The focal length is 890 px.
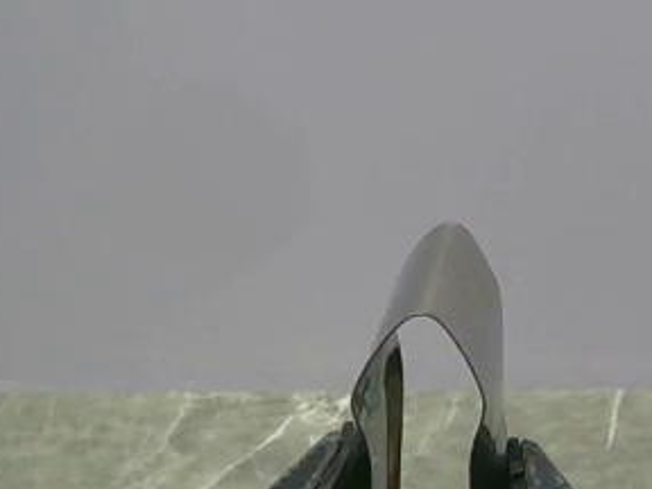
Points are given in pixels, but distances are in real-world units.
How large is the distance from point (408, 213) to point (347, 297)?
6.8cm

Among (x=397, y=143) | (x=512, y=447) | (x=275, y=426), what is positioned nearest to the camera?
(x=512, y=447)

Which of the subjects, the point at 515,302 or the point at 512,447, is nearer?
the point at 512,447

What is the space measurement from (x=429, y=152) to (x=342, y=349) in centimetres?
14.1

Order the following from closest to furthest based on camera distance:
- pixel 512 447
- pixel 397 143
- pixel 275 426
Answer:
pixel 512 447, pixel 397 143, pixel 275 426

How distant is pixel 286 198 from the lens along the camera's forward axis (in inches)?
21.06

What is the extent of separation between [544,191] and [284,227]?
156mm

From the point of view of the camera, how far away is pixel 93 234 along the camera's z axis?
0.553 m

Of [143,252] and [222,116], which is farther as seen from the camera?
[143,252]

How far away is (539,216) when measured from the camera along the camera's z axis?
0.527 meters

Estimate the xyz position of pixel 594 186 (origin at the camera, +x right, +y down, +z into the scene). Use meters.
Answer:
(0.159, -0.035, 0.516)

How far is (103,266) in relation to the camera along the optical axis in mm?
560

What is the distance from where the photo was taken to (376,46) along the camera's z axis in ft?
1.620

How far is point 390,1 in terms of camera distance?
19.00 inches

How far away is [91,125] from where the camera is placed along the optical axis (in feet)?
1.726

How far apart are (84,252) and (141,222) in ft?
0.132

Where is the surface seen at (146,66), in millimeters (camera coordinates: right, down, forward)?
(-94, -93, 509)

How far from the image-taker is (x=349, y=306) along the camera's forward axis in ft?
1.840

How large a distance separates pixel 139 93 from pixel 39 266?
0.126 metres

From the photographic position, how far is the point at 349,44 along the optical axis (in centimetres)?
49.5

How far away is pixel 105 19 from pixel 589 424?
0.362 m

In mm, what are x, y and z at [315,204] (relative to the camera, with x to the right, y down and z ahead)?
(-4, -22, 535)

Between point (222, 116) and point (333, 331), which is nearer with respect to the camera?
point (222, 116)
